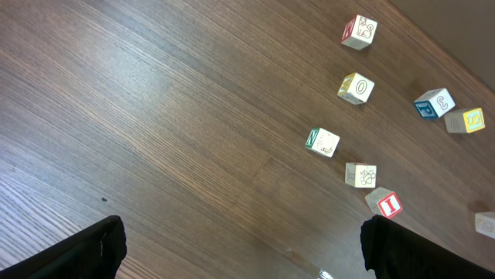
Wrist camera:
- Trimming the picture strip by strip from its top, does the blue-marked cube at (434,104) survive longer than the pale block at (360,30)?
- yes
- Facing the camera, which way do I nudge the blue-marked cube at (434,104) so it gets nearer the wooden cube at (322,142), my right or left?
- right
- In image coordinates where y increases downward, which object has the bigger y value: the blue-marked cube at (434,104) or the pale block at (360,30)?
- the blue-marked cube
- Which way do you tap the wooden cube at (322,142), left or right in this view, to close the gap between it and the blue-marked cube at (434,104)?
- right
